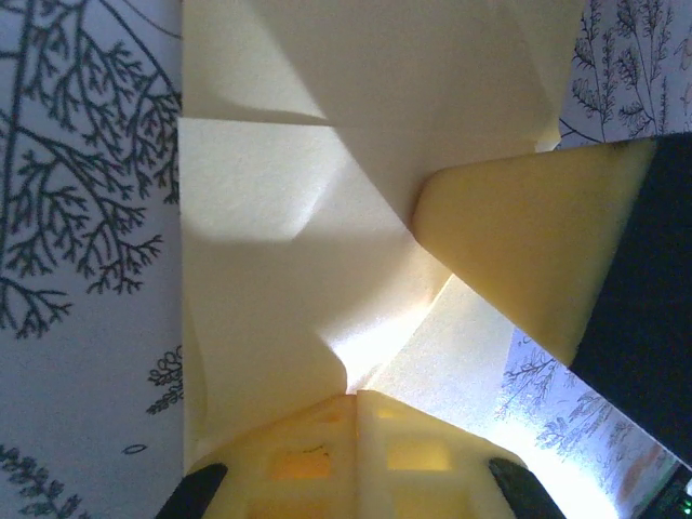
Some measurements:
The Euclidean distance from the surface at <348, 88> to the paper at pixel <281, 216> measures 1 in.
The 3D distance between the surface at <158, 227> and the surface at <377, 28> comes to 2 in.
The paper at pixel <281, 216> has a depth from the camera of 3 in.
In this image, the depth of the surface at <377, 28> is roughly 3 in.
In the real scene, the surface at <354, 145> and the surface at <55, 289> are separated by 2 in, point to point.
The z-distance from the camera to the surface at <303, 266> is 3 in.
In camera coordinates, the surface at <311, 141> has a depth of 3 in.
